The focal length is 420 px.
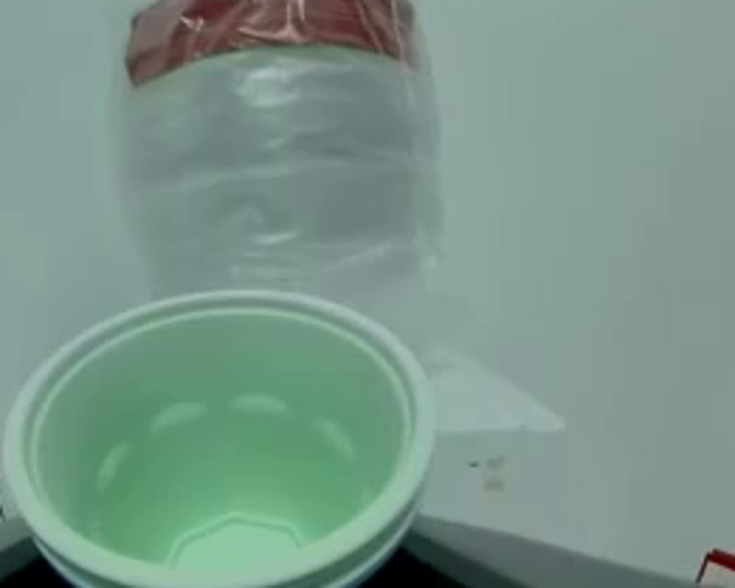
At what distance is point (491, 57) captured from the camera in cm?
51.2

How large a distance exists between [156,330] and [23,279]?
1.688 ft

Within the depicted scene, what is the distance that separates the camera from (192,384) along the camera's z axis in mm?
93

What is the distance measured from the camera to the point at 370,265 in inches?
10.25

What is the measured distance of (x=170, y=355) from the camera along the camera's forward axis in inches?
3.55

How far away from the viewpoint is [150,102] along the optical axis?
23.5 cm

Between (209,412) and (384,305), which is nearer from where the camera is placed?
(209,412)

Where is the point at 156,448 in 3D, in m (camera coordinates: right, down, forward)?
(-0.049, 0.038, 0.089)

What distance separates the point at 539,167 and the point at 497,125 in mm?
72

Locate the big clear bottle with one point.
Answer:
[274,60]

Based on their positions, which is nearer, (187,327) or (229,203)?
(187,327)

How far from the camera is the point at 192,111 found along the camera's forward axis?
0.747 feet

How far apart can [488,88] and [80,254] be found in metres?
0.55

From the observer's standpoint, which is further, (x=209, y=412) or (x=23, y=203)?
(x=23, y=203)

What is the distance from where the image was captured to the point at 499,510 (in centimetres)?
22.7

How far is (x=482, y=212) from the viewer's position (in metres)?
0.52

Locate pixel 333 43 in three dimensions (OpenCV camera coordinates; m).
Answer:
(-0.013, -0.152, 0.240)

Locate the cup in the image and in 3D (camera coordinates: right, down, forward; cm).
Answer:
(223, 454), at (-3.4, 4.1, 9.8)

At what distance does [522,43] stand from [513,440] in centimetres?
50.4
